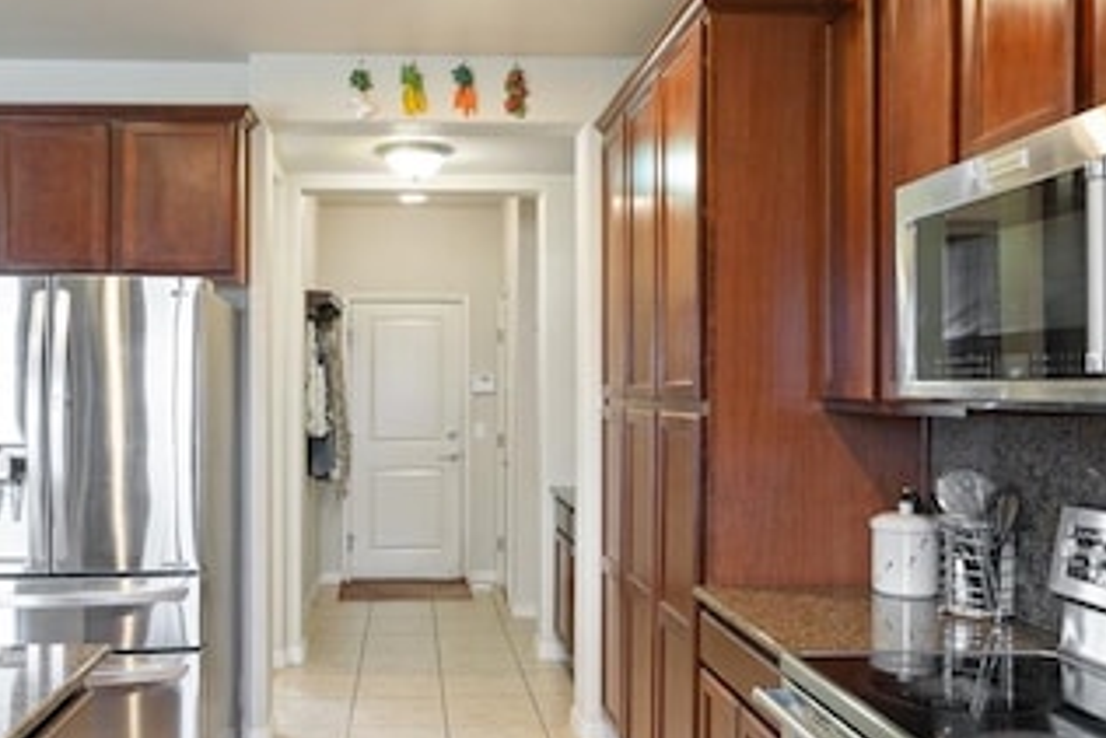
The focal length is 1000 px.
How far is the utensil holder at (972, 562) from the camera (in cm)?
219.3
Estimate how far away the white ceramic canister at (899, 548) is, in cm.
227.3
